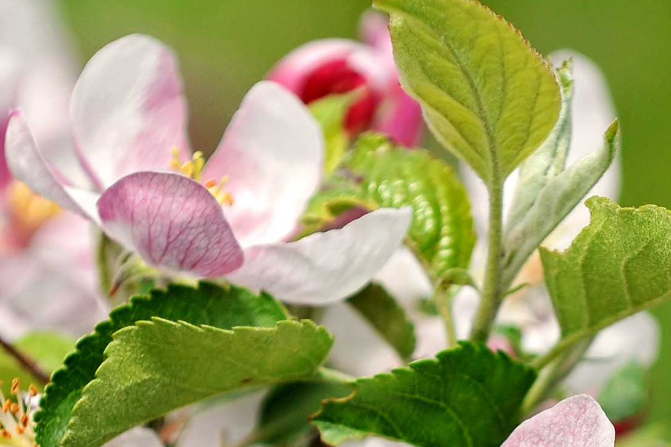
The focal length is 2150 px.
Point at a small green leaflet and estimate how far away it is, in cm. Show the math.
Location: (170, 363)
Edges: (41, 410), (315, 324)
Apparent size = sqrt((315 - 41)**2 + (410 - 324)**2) = 287 px
True size ~ 2.5 cm
Distance = focal length * true size / apparent size = 2150 * 2.5 / 287 = 18.7 cm
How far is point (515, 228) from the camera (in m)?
0.21
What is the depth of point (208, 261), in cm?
19.9
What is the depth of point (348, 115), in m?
0.24
